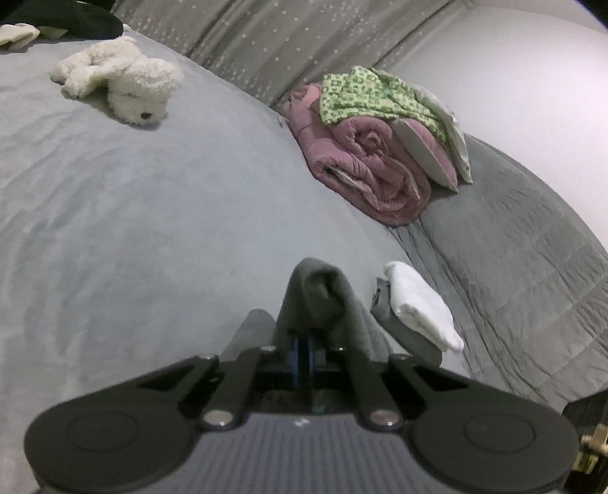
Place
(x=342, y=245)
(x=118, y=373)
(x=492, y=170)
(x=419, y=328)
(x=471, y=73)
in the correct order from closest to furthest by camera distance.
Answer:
1. (x=118, y=373)
2. (x=419, y=328)
3. (x=342, y=245)
4. (x=492, y=170)
5. (x=471, y=73)

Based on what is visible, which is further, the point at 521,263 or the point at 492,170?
the point at 492,170

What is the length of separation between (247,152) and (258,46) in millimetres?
1724

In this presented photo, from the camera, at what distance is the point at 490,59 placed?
1.14m

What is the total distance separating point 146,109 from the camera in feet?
1.18

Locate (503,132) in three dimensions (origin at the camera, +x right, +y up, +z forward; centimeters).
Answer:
(97.0, 64.9, 99.1)

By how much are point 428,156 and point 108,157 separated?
942mm

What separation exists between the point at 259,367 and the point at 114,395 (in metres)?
0.05

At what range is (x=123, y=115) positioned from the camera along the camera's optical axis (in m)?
0.34

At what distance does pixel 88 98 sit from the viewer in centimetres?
30.5

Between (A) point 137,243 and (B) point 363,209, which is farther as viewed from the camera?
(B) point 363,209

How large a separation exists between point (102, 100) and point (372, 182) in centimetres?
83.6

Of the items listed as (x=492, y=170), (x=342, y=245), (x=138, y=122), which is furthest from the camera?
(x=492, y=170)

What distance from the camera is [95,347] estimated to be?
0.15 metres

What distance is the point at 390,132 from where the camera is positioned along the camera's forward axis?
845 millimetres

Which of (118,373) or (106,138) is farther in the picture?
(106,138)

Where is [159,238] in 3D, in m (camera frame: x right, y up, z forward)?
(-0.146, 0.030, 0.268)

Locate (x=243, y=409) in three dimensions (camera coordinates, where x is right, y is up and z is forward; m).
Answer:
(-0.014, -0.036, 0.065)

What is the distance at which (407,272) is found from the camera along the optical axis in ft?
1.83

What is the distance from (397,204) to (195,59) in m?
1.81

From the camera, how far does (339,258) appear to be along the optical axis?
55.5 centimetres

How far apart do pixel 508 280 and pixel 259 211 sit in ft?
2.55

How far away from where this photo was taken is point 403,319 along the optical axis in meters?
0.49
